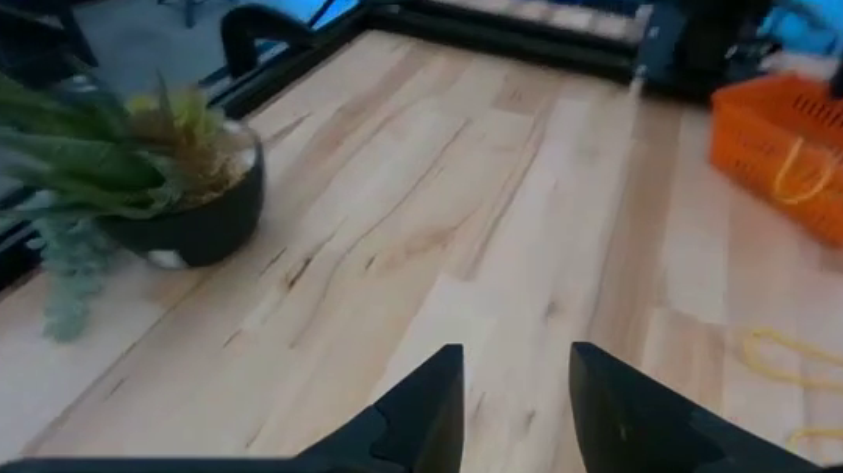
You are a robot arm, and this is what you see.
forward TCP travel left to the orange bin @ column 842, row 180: 25.6 centimetres.
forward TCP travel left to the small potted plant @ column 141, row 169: 15.1 centimetres.
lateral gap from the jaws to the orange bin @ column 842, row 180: Right by 24.4 centimetres.
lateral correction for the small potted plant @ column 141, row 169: Left.
